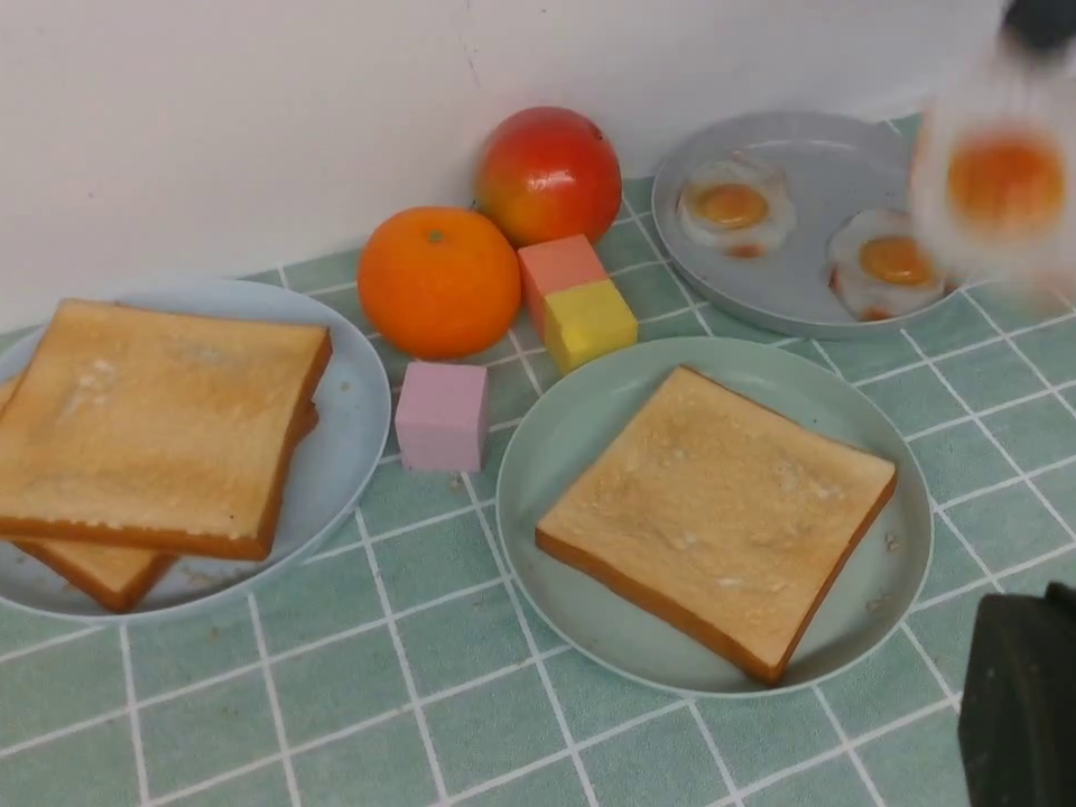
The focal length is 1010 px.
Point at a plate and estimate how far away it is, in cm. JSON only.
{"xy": [580, 416], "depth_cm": 47.8}
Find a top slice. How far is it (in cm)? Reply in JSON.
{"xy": [714, 517], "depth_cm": 40.7}
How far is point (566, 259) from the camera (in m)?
0.507
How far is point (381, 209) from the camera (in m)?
0.542
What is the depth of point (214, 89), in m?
0.454
